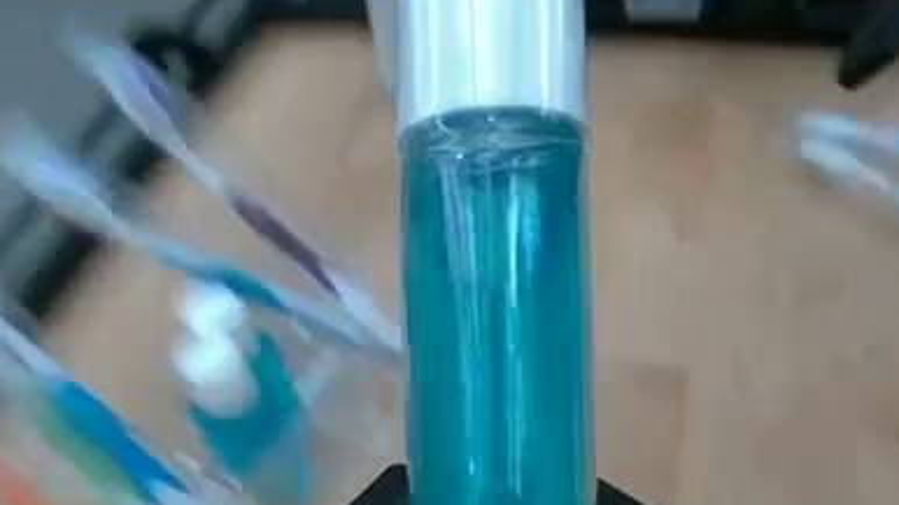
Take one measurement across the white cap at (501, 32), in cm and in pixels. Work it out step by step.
Physical size ~ 2.0 cm
Edge pixels: (399, 35), (583, 31)
Size in pixels = sqrt((583 - 399)**2 + (35 - 31)**2) = 184 px
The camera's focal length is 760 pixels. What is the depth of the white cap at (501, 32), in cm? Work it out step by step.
Depth = focal length * physical size / size in pixels = 760 * 2.0 / 184 = 8.3 cm
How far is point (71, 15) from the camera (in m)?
2.52
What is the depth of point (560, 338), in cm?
7.6
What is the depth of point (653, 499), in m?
0.32
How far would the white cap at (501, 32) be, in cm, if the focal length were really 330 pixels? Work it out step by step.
Depth = focal length * physical size / size in pixels = 330 * 2.0 / 184 = 3.6 cm
